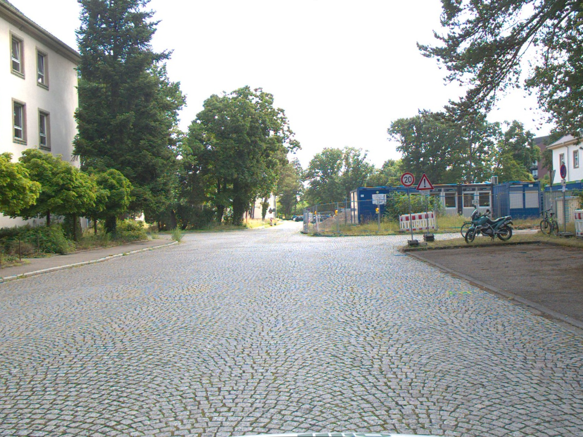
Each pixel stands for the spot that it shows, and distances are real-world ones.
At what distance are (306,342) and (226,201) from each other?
6636 centimetres

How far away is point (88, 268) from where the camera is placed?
68.2ft

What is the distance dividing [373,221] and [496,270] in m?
26.6

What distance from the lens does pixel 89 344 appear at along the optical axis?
7.12m

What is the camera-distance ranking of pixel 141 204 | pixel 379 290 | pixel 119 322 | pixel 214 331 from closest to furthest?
pixel 214 331, pixel 119 322, pixel 379 290, pixel 141 204

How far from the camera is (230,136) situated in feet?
237

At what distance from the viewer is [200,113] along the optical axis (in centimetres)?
7092

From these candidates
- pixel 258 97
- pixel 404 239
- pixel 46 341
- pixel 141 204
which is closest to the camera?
pixel 46 341

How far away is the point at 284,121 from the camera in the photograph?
75.7 meters

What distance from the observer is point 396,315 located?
8806 millimetres

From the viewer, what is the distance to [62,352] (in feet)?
22.1

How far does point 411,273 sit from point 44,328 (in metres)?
9.54

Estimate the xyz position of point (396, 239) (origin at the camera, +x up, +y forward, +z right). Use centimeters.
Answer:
(-107, 3066, 551)

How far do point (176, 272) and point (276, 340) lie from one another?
30.6 feet

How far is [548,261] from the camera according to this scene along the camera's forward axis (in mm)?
15997

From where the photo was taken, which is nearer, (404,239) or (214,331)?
(214,331)

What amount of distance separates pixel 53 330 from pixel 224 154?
64585mm

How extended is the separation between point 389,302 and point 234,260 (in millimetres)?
10542

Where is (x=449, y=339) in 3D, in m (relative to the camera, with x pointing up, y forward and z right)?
(-1.41, 7.11, 1.93)

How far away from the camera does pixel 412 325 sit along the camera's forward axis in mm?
8000

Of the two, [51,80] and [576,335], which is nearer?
[576,335]

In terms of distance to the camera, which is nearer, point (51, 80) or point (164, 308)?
point (164, 308)

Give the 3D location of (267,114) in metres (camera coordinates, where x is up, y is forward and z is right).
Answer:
(12.80, 75.95, -3.05)
